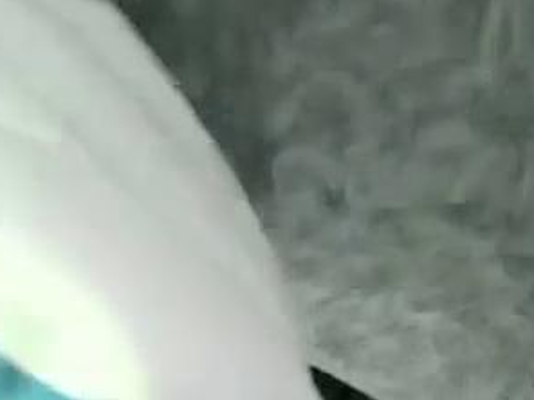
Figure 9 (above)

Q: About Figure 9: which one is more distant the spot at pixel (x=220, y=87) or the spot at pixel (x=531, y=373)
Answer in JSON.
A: {"value": "spot at pixel (x=531, y=373)"}
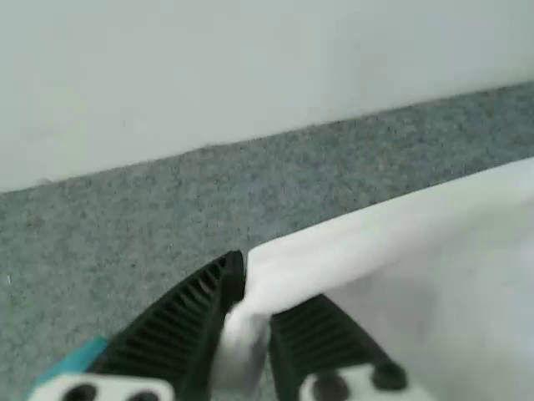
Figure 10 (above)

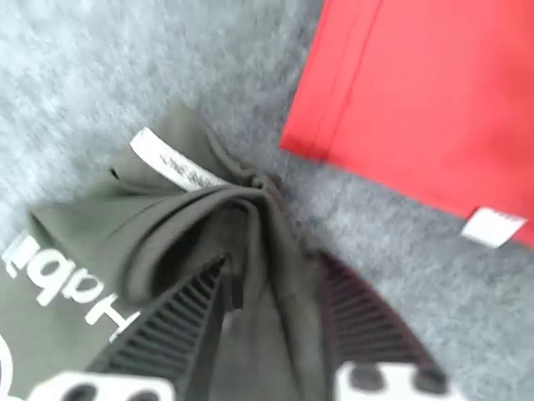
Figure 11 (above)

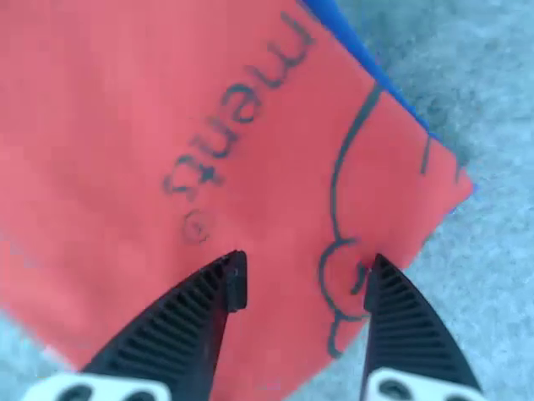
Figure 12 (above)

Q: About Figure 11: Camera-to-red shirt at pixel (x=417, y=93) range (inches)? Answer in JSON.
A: {"value_in": 5.1}
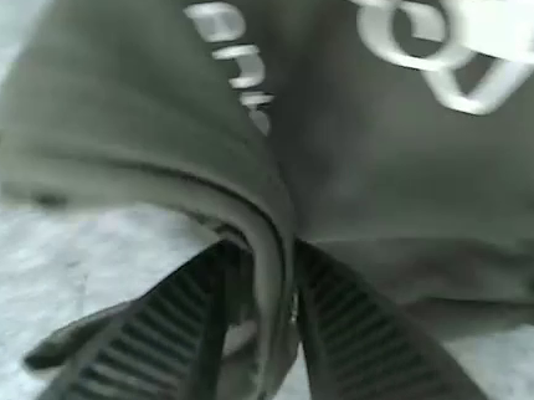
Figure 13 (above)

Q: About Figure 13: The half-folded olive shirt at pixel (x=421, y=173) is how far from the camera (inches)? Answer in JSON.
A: {"value_in": 6.5}
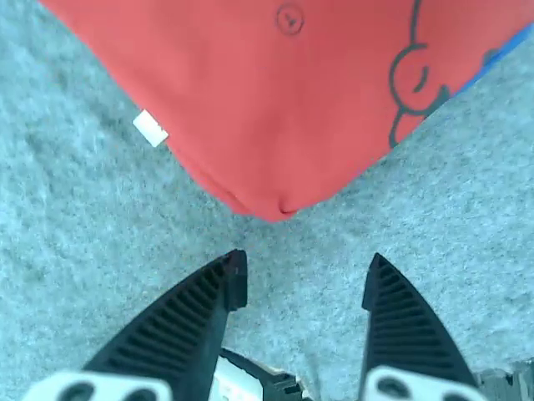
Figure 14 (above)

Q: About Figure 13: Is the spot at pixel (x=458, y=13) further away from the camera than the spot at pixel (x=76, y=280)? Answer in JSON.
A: {"value": false}
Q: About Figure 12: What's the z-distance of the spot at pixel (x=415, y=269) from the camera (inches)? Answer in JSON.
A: {"value_in": 7.1}
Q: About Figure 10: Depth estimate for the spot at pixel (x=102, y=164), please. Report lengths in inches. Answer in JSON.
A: {"value_in": 15.6}
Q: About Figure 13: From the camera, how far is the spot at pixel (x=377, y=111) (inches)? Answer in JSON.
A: {"value_in": 6.2}
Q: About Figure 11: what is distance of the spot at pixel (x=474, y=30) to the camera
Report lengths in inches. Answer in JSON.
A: {"value_in": 4.9}
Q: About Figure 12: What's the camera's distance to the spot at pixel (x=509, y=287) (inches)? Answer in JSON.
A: {"value_in": 7.3}
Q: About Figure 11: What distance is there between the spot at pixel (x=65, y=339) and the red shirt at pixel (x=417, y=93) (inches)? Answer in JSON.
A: {"value_in": 6.5}
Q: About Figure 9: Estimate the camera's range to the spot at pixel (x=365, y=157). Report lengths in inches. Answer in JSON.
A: {"value_in": 6.3}
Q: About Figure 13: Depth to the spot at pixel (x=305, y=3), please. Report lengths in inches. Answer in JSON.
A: {"value_in": 5.8}
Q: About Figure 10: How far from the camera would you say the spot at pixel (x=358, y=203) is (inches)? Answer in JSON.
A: {"value_in": 11.9}
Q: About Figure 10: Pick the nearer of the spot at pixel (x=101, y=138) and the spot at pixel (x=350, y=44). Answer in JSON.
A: {"value": "spot at pixel (x=350, y=44)"}
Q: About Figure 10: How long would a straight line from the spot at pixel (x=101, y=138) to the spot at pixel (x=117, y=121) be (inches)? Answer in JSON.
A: {"value_in": 1.1}
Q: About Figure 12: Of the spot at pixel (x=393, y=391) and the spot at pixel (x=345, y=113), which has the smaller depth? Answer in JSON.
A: {"value": "spot at pixel (x=393, y=391)"}
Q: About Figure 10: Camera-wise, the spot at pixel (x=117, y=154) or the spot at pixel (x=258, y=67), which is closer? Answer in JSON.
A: {"value": "spot at pixel (x=258, y=67)"}
